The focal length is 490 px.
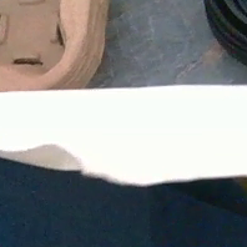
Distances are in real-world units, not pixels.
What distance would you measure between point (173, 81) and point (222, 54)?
0.107 ft

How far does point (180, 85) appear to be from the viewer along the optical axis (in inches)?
12.53

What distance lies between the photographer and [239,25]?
0.256m

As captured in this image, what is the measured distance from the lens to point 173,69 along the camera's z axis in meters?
0.321

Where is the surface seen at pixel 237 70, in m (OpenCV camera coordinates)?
(0.067, -0.031, 0.313)

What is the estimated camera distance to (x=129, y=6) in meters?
0.335

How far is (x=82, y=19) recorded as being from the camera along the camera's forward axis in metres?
0.264

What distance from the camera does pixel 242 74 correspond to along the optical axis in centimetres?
31.1

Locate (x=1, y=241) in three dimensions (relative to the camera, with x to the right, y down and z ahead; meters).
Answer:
(-0.024, 0.023, 0.094)

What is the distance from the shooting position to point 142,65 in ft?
1.070

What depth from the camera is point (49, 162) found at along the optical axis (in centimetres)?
6.1

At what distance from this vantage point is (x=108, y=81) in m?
0.329

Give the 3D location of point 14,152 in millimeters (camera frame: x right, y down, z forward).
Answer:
(-14, 4, 61)
